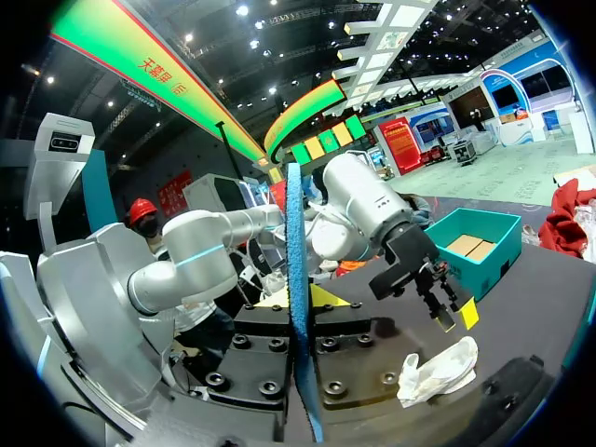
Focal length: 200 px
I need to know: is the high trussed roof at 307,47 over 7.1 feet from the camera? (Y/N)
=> Y
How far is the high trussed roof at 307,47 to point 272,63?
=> 4.2 feet
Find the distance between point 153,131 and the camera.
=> 16.7 feet
